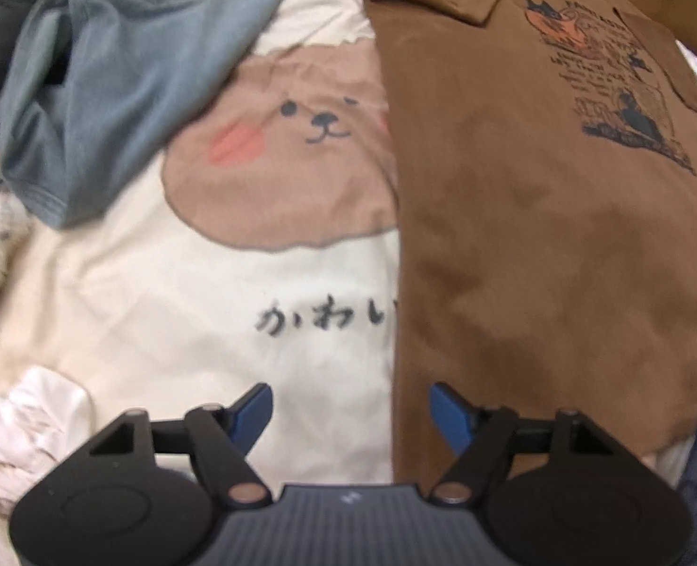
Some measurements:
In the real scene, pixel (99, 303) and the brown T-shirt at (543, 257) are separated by 27 centimetres, point to point.
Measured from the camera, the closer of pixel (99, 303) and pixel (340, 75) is pixel (99, 303).
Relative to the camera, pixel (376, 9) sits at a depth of 23 centimetres.
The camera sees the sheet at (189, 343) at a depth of 17 centimetres.
